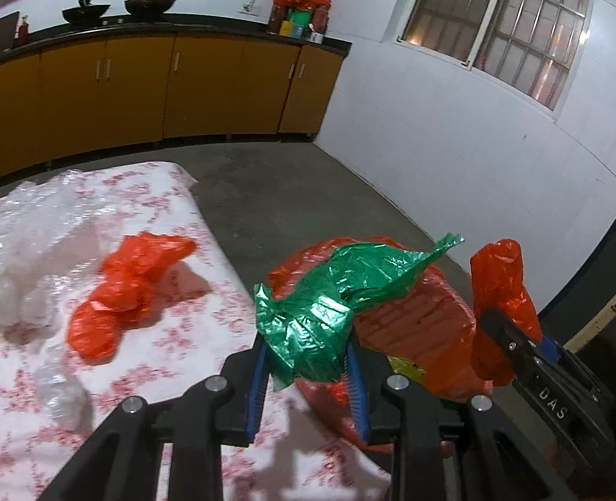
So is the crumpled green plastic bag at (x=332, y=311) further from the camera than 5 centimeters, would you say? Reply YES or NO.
YES
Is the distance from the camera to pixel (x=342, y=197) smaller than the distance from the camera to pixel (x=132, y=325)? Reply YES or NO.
NO
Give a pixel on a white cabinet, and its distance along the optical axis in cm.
I don't see a white cabinet.
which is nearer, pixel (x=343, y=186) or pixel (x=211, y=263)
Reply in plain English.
Of pixel (x=343, y=186) and pixel (x=211, y=263), the shallower in depth is pixel (x=211, y=263).
